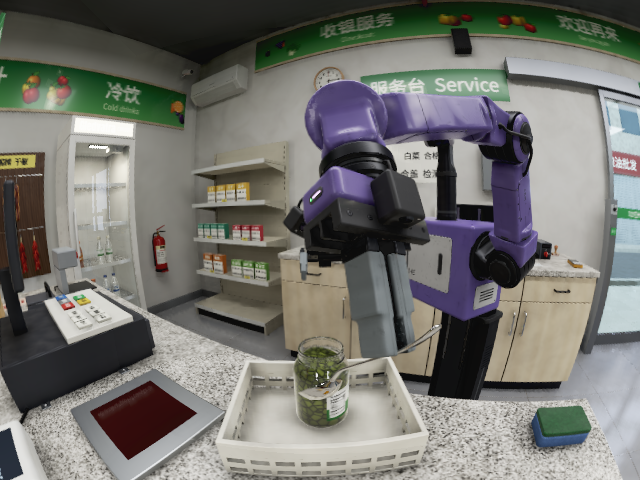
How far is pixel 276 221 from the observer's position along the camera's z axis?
265.5 cm

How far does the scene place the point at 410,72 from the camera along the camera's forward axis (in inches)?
76.65

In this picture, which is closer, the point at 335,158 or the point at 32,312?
the point at 335,158

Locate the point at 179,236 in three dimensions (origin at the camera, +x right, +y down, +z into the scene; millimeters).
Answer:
(-1720, -43, 3035)

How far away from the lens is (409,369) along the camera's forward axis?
155.9cm

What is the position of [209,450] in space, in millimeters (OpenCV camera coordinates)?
(-161, 306, 291)

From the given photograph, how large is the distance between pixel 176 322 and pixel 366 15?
3.677m

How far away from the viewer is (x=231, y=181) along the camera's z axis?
284.7cm

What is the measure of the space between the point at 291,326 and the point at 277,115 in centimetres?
201.7

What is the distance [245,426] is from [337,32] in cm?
295.7

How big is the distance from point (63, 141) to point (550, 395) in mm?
4006

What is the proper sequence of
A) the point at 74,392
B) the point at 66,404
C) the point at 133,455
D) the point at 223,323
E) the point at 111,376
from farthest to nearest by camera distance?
the point at 223,323, the point at 111,376, the point at 74,392, the point at 66,404, the point at 133,455

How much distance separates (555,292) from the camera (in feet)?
3.675

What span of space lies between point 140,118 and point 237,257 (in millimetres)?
1954

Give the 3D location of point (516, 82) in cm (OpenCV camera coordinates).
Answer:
(162.3, -130.1, 157.1)

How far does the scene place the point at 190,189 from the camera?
10.320ft

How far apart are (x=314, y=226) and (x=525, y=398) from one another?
1941 mm

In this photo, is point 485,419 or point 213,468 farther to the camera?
point 485,419

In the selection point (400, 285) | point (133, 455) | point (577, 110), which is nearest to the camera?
point (400, 285)

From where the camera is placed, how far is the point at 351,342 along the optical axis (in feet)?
5.615

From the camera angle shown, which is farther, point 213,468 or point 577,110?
point 577,110

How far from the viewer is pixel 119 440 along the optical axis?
0.822ft

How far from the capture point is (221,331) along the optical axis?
2.413 metres
